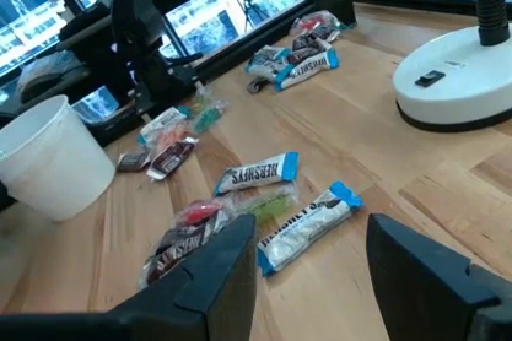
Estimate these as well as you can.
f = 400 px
Q: Follow the gripper's pointing line: does it get within 3.9 cm of the blue-ended bar at pixel (302, 222)?
A: No
Q: what is distance of the blue-ended bar at pixel (302, 222) to the camera
(in centimeters)
A: 29.9 cm
